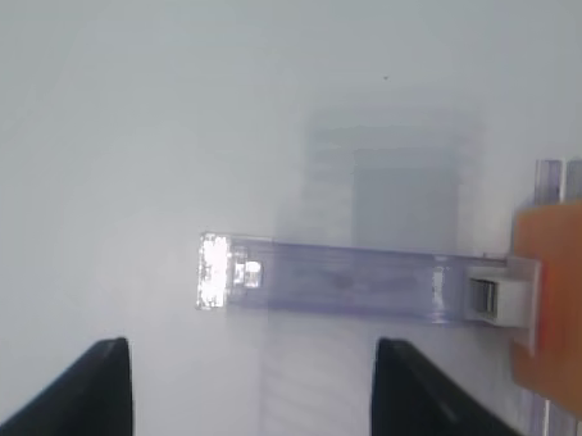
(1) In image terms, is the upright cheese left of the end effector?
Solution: no
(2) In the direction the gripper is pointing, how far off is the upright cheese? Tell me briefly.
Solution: 10.3 cm in the pointing direction.
